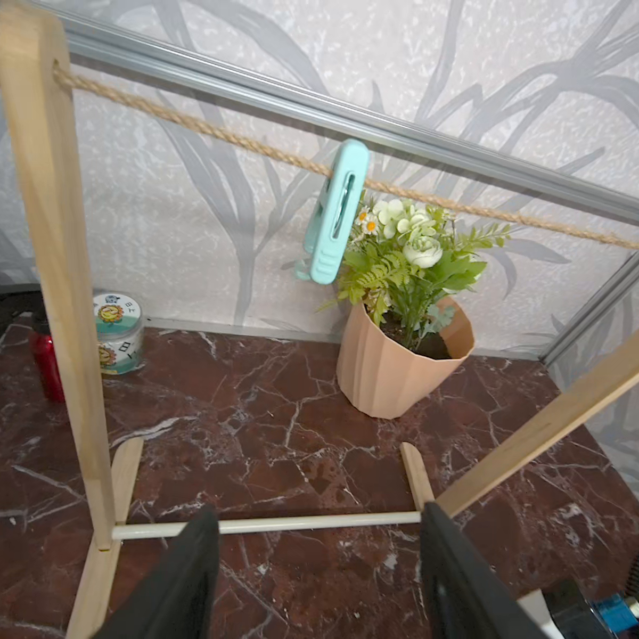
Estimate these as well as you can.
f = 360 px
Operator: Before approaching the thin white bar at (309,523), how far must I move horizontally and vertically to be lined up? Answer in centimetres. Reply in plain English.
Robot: Slide 1.2 cm to the left and 34.0 cm down.
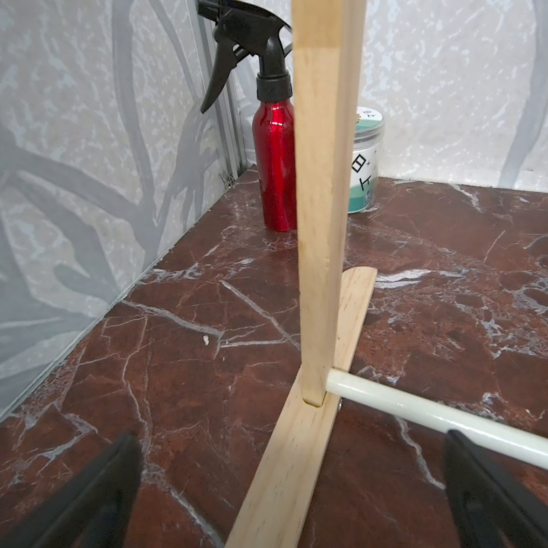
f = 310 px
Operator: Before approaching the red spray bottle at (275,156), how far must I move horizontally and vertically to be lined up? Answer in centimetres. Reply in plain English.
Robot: Slide 1.5 cm to the left and 4.9 cm up.
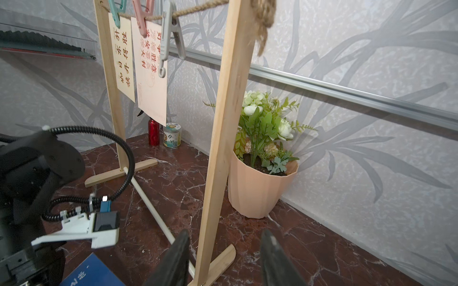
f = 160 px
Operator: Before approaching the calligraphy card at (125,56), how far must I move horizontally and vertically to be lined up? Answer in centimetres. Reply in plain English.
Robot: Slide 19.6 cm to the left and 9.0 cm up.
